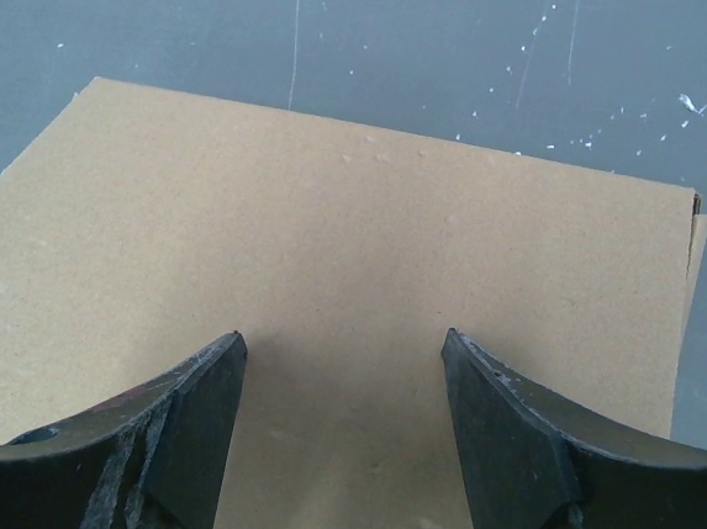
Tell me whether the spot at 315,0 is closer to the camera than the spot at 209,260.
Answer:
No.
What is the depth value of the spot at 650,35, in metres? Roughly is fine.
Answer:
0.24
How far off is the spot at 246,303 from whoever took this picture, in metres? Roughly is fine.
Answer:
0.16
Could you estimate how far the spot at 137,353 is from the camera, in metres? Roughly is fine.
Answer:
0.15
